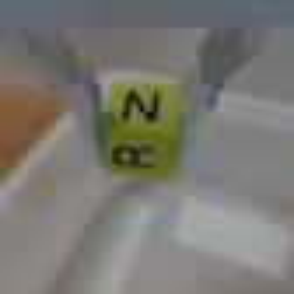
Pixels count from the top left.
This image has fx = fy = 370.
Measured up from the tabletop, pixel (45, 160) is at 3.7 inches.
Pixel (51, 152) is 3.7 inches above the tabletop.
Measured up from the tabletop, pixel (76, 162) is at 2.7 inches.
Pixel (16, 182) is 3.9 inches above the tabletop.
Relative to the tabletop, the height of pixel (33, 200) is 3.1 inches.
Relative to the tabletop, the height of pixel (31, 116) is 0.0 inches.
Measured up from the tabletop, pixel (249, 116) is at 3.7 inches.
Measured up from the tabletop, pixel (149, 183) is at 0.0 inches.
